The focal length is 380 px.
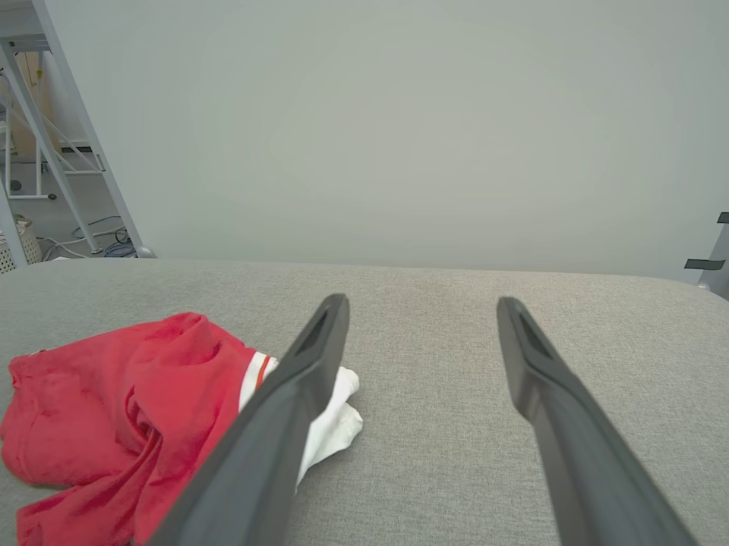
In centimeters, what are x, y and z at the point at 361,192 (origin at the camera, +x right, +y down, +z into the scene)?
(-0.4, -15.2, 70.3)

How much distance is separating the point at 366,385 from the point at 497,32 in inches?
20.56

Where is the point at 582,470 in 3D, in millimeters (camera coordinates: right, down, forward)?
(36, 33, 58)

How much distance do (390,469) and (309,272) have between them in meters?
0.311

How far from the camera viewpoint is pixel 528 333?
0.088m

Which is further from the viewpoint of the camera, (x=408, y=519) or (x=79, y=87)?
(x=79, y=87)

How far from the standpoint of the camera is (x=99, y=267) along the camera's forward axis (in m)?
0.592

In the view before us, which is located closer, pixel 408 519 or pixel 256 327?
pixel 408 519

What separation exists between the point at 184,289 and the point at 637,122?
2.288 feet

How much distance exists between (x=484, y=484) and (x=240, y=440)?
239 millimetres

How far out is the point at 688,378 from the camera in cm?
30.4

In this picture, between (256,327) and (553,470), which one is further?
(256,327)

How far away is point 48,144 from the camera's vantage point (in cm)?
135.4

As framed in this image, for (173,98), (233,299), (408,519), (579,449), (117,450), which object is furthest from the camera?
(173,98)

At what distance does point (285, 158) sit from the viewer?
0.705 metres

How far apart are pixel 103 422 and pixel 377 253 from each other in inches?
21.19

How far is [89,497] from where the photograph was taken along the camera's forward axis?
223 mm

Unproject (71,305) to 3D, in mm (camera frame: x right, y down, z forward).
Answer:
(-357, 39, 488)

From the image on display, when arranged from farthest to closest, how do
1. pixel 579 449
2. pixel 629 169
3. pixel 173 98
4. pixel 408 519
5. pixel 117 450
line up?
pixel 173 98 > pixel 629 169 > pixel 117 450 > pixel 408 519 > pixel 579 449

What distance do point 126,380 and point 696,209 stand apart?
804mm

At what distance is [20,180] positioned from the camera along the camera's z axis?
7.712ft

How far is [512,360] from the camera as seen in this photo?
87 mm

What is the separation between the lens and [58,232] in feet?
5.672
